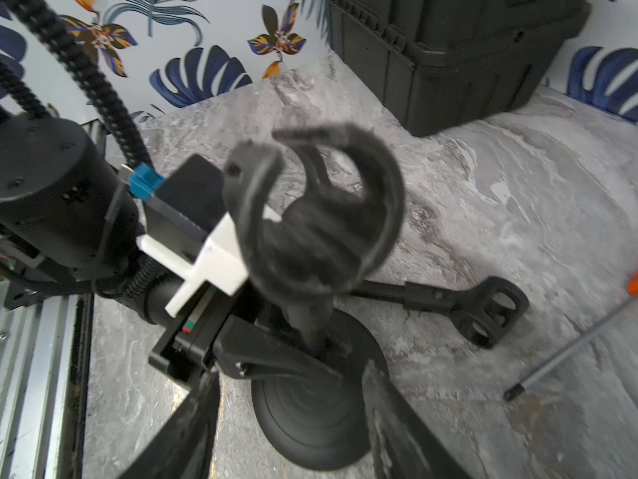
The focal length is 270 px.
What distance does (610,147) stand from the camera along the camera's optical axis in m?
0.377

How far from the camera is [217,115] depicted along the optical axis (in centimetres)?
50.1

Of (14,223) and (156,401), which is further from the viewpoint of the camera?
(156,401)

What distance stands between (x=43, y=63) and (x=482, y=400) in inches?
30.14

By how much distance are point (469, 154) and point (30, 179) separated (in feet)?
1.459

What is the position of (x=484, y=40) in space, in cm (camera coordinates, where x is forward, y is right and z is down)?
(32.3, 18.9, -21.3)

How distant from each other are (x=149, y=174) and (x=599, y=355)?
34.4cm

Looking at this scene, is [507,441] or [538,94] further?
[538,94]

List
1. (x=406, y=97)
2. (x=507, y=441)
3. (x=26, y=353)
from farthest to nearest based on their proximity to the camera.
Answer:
(x=406, y=97), (x=26, y=353), (x=507, y=441)

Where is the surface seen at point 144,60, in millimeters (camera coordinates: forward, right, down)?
(501, -351, -336)

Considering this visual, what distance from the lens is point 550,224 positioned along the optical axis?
12.33 inches

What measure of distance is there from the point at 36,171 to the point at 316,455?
24.1 centimetres

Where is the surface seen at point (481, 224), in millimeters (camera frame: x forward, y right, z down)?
(318, 179, -16)

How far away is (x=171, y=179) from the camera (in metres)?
0.106

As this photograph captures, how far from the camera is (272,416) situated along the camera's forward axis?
0.691 feet

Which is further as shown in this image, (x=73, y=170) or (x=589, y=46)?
(x=589, y=46)

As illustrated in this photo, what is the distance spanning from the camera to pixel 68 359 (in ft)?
0.814

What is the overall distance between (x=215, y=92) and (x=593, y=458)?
74.4 cm

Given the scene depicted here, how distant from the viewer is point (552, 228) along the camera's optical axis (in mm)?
309

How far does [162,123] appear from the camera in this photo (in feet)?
1.640

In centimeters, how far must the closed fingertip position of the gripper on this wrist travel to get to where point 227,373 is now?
7.5

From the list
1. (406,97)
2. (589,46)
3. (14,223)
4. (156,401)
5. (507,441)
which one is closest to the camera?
(14,223)

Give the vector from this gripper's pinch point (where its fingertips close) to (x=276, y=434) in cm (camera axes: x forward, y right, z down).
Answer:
(11.0, -2.5, 9.1)

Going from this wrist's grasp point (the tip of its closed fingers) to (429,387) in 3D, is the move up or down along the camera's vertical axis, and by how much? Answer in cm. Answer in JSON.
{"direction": "down", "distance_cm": 6.2}

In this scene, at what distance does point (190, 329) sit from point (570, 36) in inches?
20.21

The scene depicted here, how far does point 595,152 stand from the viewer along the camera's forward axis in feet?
1.225

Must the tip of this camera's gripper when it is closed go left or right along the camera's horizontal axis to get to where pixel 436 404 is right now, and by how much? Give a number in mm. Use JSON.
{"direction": "right", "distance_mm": 98}
